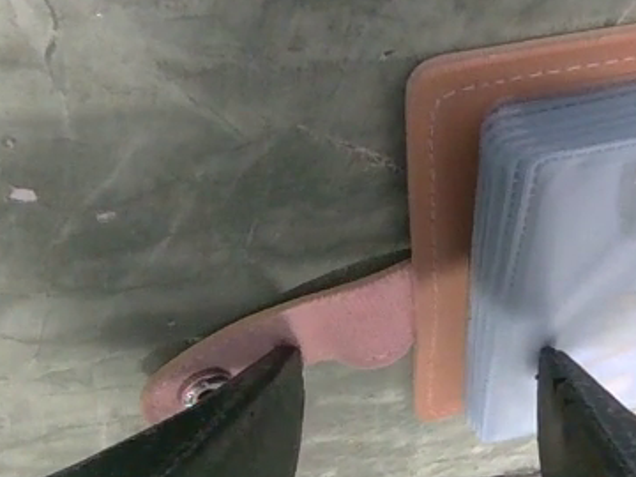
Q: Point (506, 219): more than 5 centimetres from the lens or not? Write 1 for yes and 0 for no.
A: 1
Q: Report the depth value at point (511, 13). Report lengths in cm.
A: The camera is 10.1 centimetres from point (511, 13).
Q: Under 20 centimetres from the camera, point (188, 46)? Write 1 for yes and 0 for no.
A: 1
